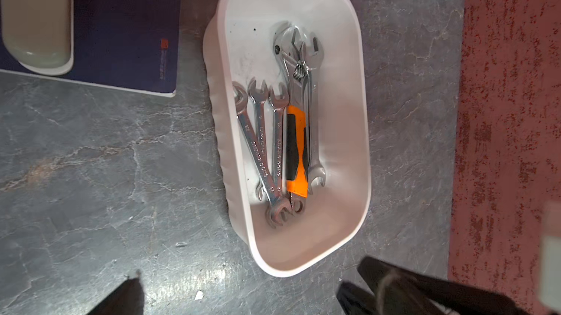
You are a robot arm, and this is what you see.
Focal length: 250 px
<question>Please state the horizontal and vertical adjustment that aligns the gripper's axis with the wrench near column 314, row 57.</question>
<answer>Right: 6.0 cm; up: 4.4 cm.</answer>
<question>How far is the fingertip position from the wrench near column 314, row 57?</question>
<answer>25.4 cm.</answer>
